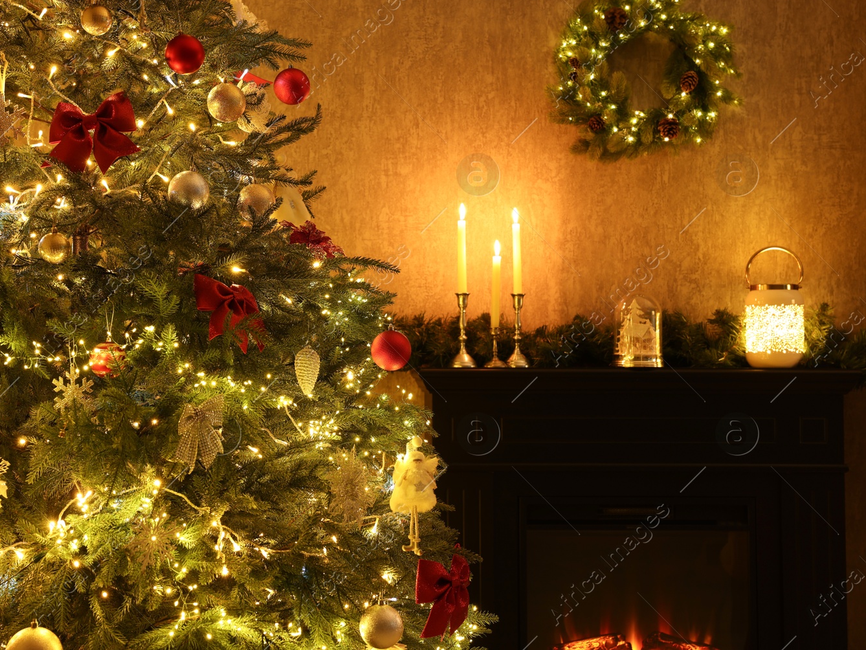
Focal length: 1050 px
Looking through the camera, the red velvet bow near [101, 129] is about five feet away.
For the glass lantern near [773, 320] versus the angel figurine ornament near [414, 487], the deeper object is the glass lantern.
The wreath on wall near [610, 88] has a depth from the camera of nine feet.
